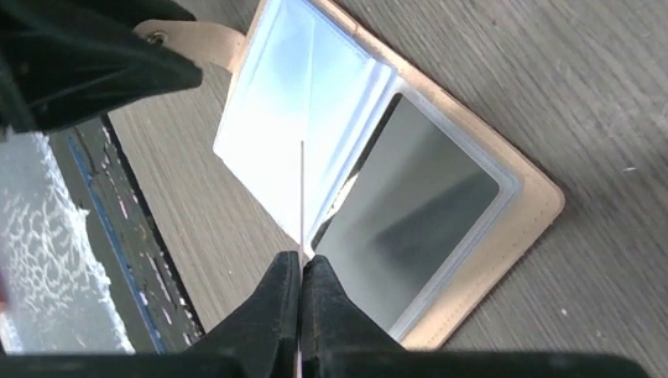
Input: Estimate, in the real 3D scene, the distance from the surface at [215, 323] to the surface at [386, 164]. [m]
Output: 0.183m.
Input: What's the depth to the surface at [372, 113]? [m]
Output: 0.206m.
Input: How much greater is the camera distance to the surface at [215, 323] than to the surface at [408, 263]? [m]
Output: 0.126m.
